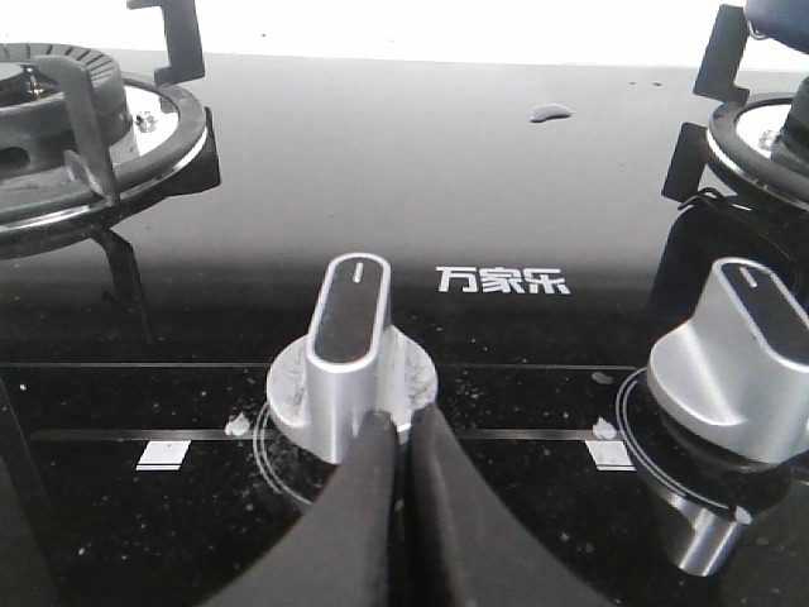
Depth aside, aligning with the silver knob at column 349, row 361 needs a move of 1 cm to the left and 1 cm up.
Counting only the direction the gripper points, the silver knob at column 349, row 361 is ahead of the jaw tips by 2 cm.
